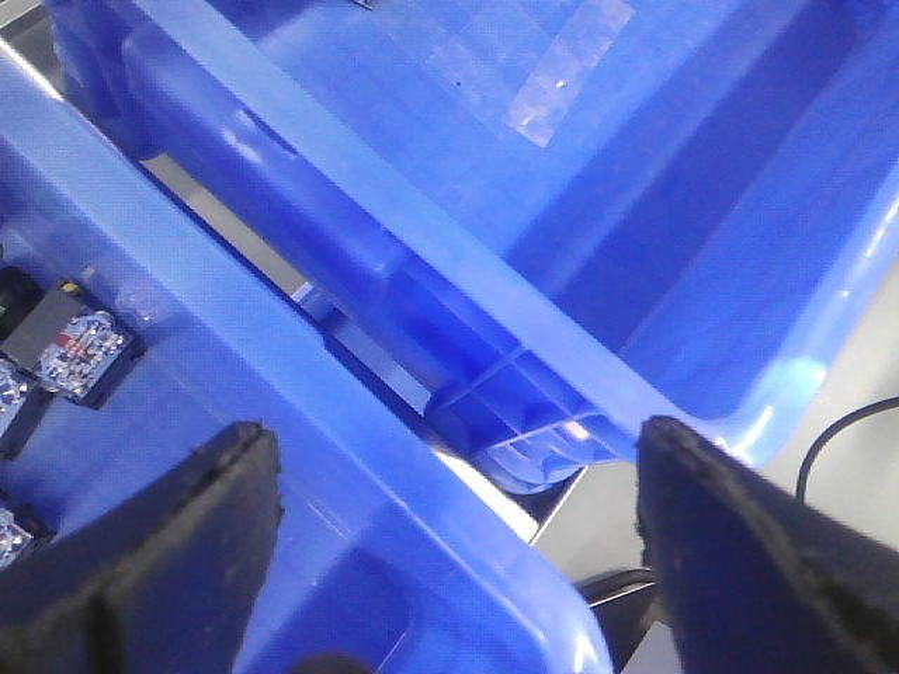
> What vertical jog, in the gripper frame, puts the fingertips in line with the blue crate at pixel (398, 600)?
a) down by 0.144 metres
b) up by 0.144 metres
a
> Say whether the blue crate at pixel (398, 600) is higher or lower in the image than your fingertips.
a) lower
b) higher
a
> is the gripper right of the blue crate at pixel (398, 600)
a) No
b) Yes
b
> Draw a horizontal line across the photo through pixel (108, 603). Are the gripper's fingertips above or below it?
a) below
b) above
b
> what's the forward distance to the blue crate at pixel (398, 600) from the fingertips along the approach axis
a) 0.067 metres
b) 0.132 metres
b
